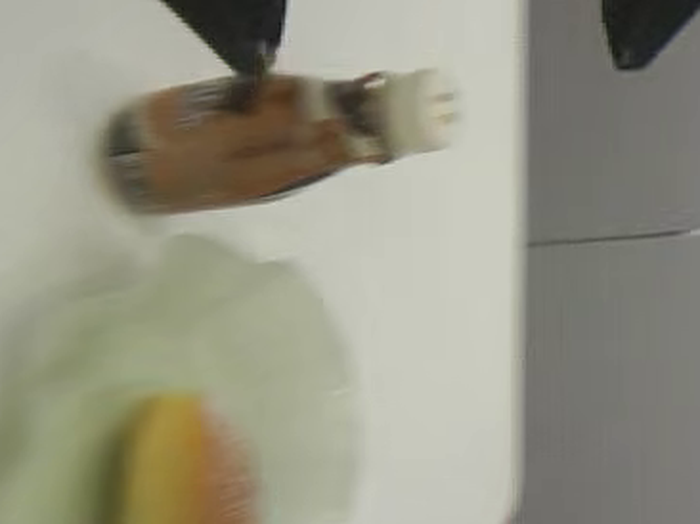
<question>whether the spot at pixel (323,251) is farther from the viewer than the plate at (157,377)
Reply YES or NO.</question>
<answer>YES</answer>
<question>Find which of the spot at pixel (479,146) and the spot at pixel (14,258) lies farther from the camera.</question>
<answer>spot at pixel (479,146)</answer>
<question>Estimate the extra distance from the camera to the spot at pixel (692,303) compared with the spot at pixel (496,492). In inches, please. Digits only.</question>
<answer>19.6</answer>
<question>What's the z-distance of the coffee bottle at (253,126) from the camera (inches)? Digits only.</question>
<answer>15.6</answer>
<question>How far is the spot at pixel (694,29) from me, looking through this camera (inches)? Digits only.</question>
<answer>48.2</answer>
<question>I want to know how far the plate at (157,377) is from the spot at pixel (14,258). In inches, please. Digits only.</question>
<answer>3.4</answer>
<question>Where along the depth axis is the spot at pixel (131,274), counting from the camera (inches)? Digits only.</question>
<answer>17.3</answer>
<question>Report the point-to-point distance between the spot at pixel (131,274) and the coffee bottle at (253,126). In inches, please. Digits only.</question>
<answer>3.8</answer>
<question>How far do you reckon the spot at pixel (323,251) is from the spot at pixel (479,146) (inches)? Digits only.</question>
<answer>7.6</answer>
